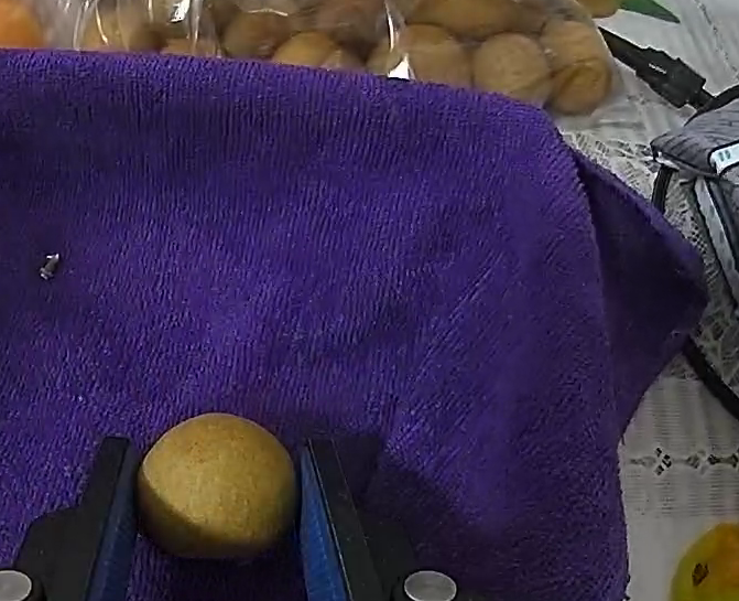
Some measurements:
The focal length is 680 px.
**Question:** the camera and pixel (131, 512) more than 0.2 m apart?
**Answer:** nope

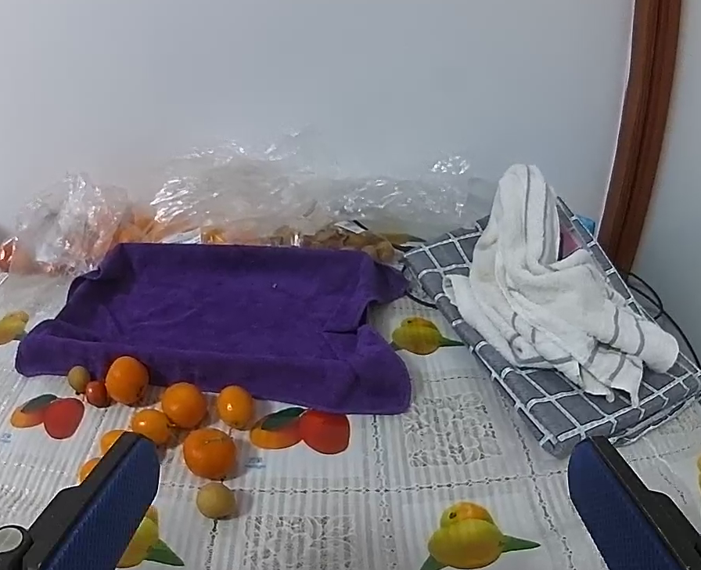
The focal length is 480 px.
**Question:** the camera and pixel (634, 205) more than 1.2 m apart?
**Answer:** nope

